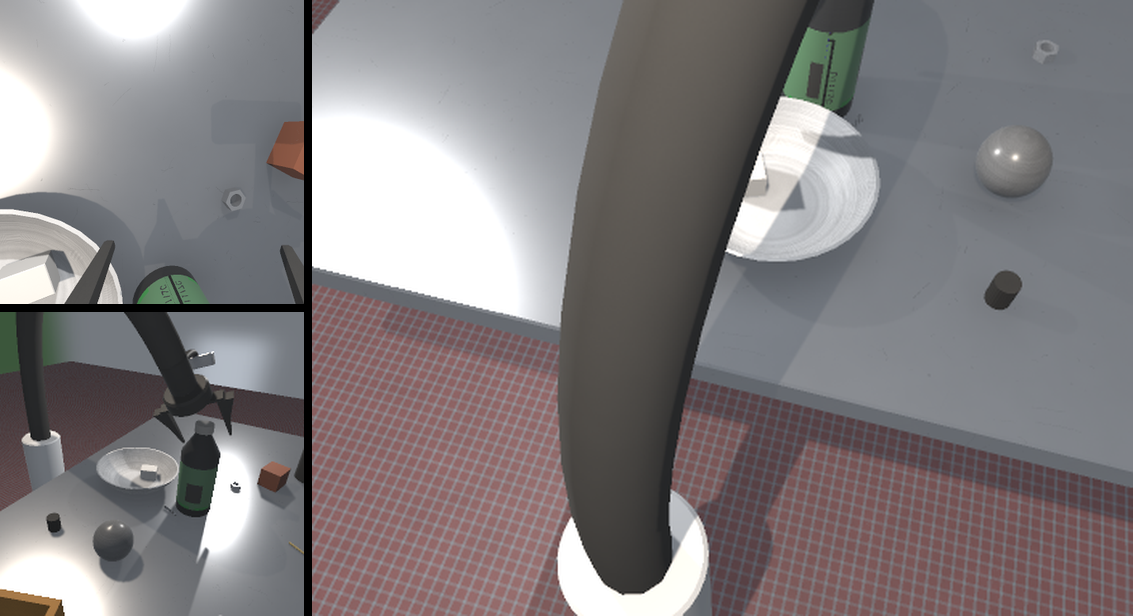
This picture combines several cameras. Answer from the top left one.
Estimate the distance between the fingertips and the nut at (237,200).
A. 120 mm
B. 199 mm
A
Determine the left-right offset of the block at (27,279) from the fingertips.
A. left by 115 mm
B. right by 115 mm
A
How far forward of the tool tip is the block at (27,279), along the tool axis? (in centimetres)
0.5 cm.
